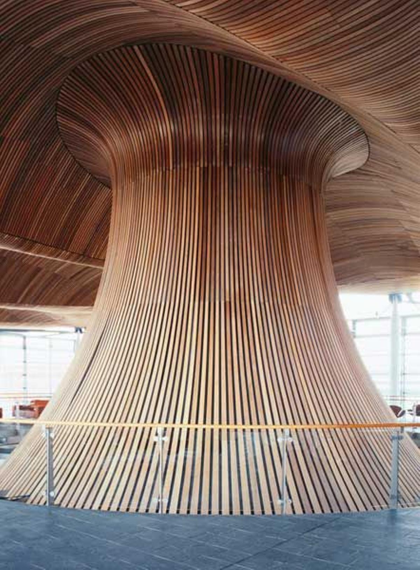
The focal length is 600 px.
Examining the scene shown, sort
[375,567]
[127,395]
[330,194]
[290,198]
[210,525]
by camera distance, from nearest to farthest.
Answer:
[375,567]
[210,525]
[127,395]
[290,198]
[330,194]

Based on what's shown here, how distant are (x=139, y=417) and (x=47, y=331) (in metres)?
23.2

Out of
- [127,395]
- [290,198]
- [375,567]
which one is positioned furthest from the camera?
[290,198]

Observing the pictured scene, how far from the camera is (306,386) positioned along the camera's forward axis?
646 centimetres

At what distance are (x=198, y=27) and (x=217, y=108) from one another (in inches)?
68.2

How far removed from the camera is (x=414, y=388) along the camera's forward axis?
79.6 ft

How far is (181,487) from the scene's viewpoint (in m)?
5.27

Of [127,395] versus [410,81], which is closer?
[410,81]

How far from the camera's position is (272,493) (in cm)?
523

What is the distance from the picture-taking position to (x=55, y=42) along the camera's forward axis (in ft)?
20.7

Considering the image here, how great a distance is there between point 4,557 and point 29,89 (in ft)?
17.4

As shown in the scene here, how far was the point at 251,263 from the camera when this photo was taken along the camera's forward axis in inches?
275

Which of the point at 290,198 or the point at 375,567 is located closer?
the point at 375,567

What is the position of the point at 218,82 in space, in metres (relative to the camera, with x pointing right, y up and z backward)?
(0.09, 2.25, -6.64)

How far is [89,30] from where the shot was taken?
19.9ft

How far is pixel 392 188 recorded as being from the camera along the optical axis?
10484mm

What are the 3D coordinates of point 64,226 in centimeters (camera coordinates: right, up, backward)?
(-265, 107, -1088)

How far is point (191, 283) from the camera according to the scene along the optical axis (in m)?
6.92

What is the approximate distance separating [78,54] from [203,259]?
8.70 ft

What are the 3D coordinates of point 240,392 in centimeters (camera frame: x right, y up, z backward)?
(32, -113, -627)

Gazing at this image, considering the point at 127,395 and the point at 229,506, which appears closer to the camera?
the point at 229,506

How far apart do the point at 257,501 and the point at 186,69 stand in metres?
4.48

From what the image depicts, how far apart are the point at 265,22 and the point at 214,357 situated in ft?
11.5
